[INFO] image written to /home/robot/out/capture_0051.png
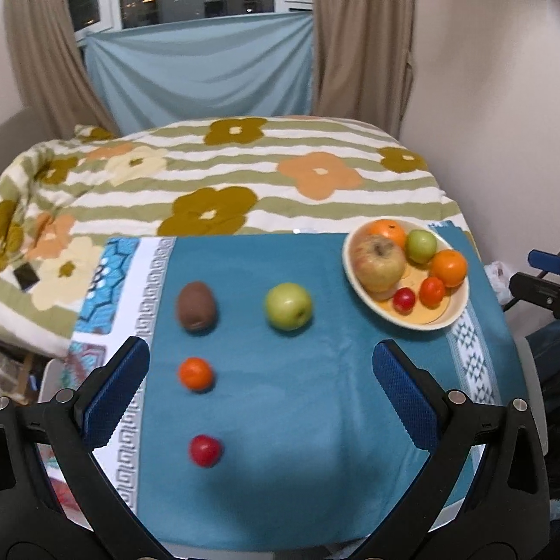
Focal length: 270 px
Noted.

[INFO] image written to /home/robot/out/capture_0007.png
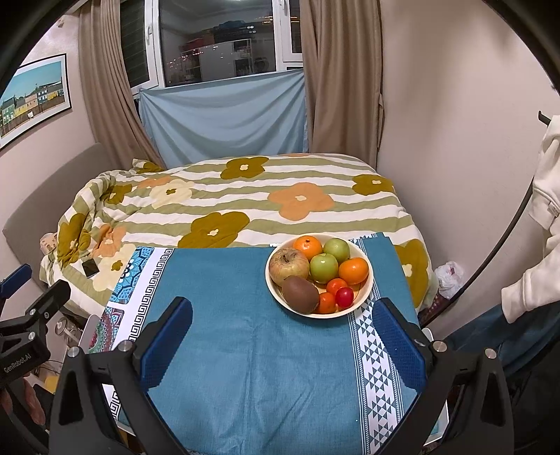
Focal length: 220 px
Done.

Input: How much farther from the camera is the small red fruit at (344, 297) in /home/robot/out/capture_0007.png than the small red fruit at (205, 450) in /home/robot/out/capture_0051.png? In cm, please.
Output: 12.5
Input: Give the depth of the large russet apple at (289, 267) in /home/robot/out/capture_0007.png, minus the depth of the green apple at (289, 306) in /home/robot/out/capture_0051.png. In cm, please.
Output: 7.3
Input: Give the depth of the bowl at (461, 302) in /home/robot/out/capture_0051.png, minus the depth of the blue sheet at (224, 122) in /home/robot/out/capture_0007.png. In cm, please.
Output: -111.9
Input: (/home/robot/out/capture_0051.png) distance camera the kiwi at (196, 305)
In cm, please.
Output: 29.7
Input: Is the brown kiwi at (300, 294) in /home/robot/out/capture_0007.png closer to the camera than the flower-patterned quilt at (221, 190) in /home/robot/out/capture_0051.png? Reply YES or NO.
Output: YES
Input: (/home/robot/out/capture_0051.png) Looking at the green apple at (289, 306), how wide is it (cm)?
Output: 5.3
